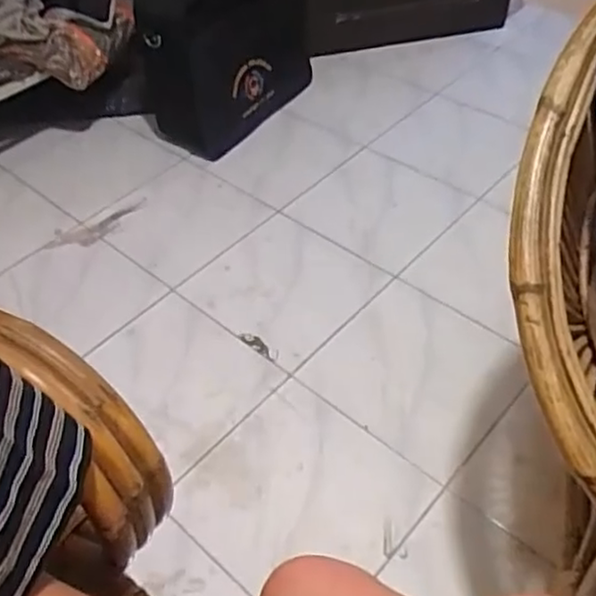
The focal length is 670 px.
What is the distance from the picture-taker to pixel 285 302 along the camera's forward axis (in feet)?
4.055

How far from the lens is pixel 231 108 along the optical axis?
5.548ft

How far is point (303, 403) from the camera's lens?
3.609 ft

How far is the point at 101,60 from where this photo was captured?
1526 millimetres

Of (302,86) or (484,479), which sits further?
(302,86)

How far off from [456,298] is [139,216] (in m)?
0.699

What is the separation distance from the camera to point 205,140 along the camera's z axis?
171.1 centimetres

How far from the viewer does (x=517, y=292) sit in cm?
57.9

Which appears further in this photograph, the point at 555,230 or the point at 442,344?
the point at 442,344

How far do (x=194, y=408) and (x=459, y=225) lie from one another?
63.6 centimetres

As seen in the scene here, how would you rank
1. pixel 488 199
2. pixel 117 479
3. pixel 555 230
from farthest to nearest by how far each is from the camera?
pixel 488 199, pixel 555 230, pixel 117 479

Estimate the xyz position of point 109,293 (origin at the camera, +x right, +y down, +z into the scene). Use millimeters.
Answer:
(-373, -8, 1299)

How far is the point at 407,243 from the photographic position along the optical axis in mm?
1340

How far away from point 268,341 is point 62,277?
470 millimetres

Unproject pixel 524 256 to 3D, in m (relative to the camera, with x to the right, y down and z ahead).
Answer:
(0.193, -0.036, 0.585)

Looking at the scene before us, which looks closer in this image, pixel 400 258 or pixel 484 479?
pixel 484 479

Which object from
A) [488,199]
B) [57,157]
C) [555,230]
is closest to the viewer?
[555,230]

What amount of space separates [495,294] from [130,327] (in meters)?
0.696

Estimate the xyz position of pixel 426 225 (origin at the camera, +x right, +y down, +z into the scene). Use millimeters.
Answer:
(259, -148, 1363)

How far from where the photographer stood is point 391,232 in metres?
1.361

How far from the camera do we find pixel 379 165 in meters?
1.506

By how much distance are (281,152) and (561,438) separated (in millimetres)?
1144

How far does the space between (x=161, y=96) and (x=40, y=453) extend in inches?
58.07
